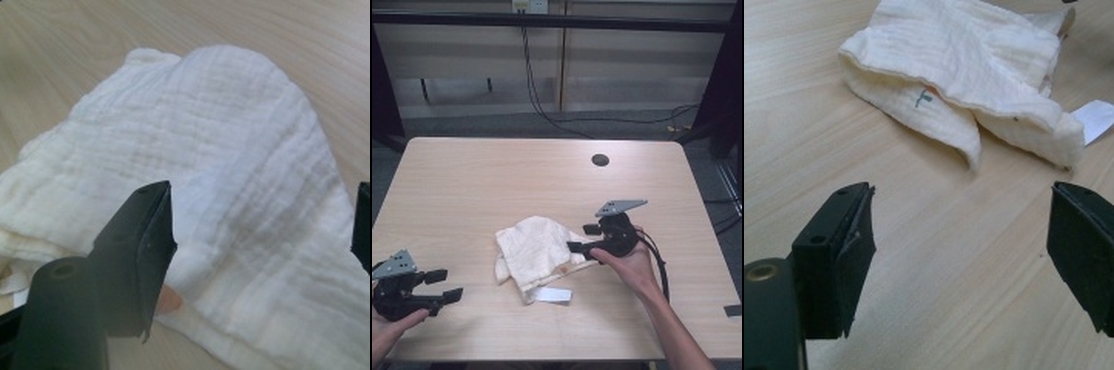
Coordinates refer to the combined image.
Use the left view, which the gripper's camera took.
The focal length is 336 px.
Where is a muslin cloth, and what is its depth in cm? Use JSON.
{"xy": [216, 191], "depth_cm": 14.6}
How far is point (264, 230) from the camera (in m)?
0.148
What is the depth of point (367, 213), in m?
0.092
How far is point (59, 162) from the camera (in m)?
0.182
